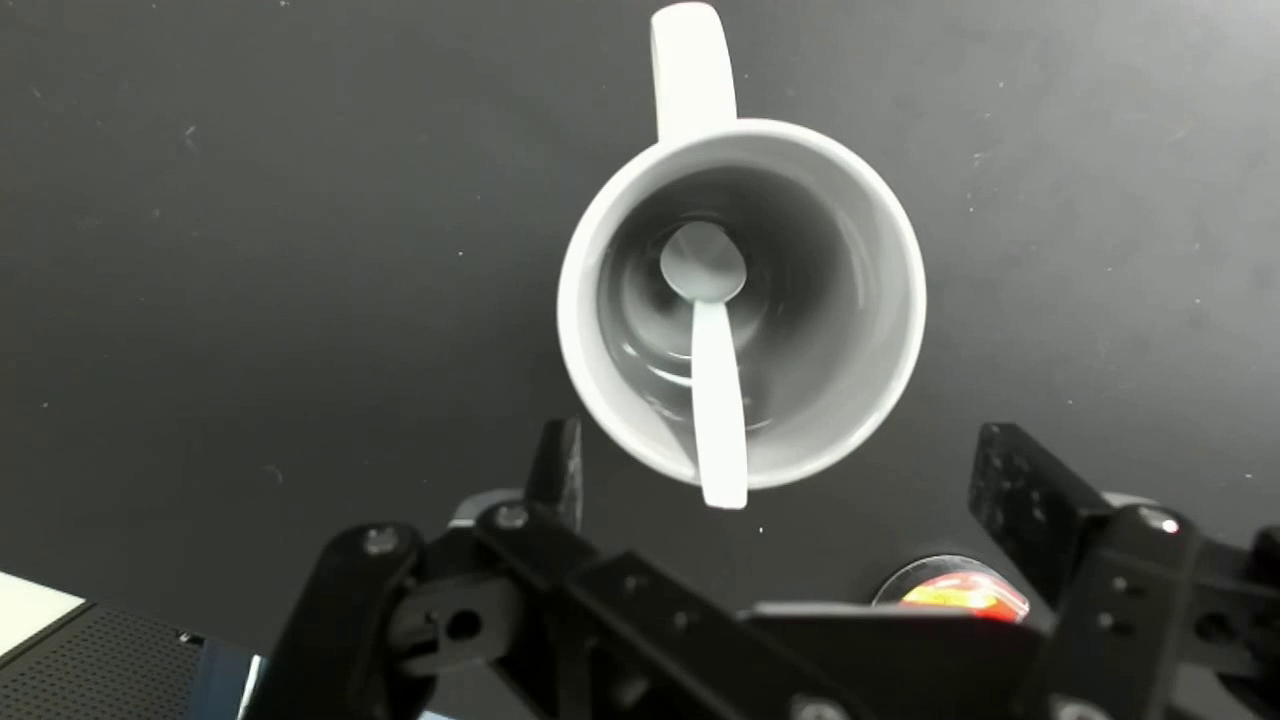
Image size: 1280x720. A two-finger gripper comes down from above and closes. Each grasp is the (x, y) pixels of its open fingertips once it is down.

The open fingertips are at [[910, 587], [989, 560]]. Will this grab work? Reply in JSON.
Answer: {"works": false, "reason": "finger_hits_object"}

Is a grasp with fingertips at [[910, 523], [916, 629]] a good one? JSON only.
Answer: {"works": true}

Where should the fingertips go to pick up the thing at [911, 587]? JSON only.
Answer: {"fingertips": [[946, 612], [954, 535]]}

